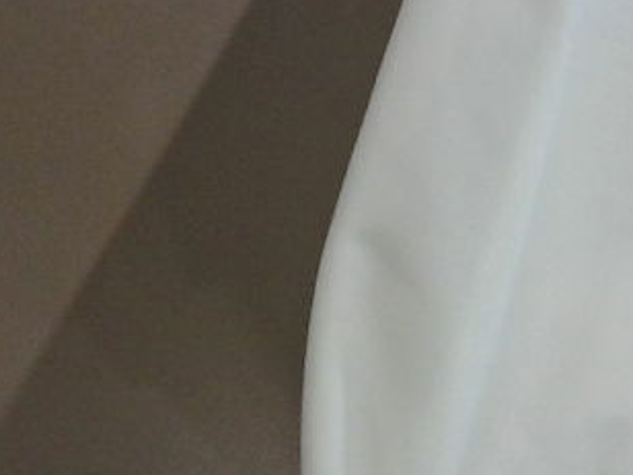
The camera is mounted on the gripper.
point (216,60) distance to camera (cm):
21
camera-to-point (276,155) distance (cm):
22
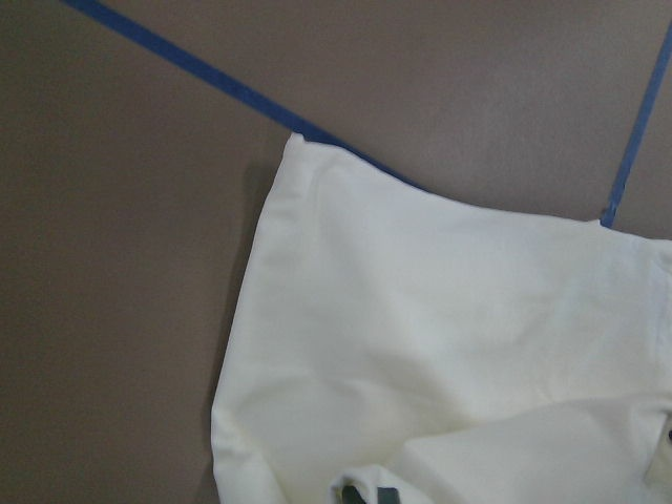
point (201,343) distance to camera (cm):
28
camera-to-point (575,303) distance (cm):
33
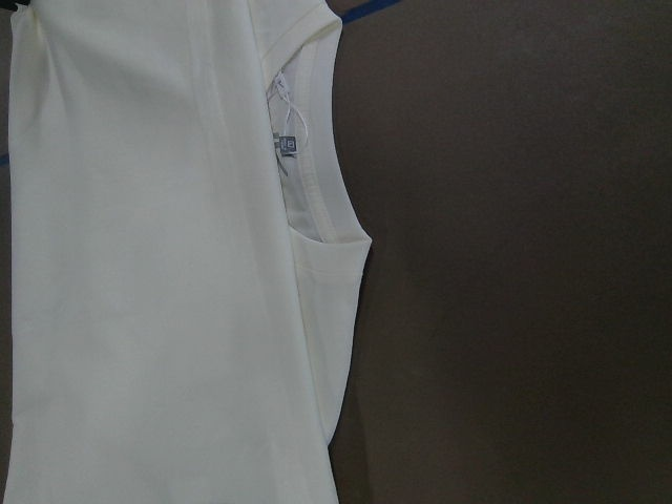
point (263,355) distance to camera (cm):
33
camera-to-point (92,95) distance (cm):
43
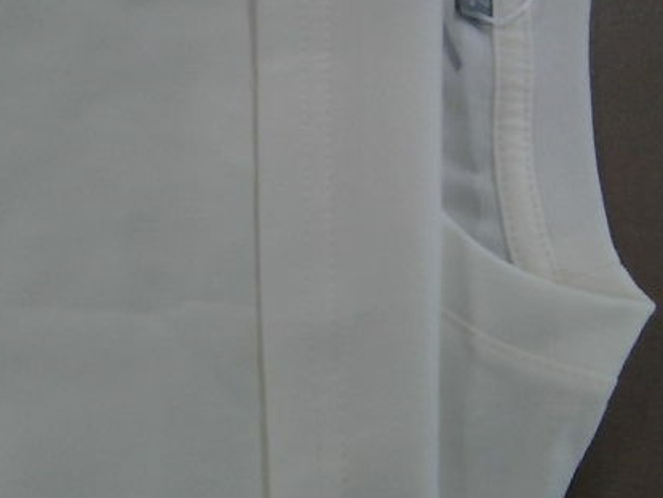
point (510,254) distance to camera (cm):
19
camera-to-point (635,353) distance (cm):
20
